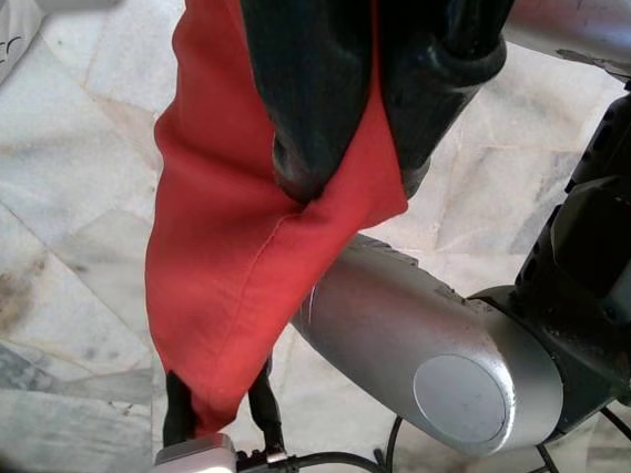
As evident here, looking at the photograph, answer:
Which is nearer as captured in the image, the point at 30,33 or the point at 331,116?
the point at 331,116

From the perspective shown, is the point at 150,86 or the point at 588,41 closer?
the point at 588,41

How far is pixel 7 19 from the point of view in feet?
2.06

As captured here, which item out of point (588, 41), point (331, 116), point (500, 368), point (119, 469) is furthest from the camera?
point (119, 469)

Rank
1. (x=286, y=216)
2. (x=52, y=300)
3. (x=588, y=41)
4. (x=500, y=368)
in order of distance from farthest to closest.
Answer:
1. (x=52, y=300)
2. (x=500, y=368)
3. (x=588, y=41)
4. (x=286, y=216)

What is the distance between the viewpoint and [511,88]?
2.707 feet

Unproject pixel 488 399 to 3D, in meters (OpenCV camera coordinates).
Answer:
(0.095, 0.089, 0.239)

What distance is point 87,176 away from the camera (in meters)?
0.82

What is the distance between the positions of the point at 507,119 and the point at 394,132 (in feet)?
2.95

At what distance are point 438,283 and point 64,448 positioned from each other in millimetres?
1211

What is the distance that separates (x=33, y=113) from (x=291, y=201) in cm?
85.9

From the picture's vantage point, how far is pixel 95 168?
81.8 cm

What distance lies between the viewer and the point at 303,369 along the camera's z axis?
108.1cm

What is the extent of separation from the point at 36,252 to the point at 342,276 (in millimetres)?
816

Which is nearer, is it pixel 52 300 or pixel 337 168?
pixel 337 168

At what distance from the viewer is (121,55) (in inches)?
28.67

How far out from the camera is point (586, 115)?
86.3cm

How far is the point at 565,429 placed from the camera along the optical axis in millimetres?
252

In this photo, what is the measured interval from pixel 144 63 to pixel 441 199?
62.4 centimetres

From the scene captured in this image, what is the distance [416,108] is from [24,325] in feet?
3.69

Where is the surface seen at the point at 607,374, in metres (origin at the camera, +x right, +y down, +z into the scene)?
(0.145, 0.069, 0.214)

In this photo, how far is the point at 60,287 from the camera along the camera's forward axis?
36.65 inches

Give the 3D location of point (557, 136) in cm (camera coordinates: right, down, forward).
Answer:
(49.8, -20.5, 87.9)
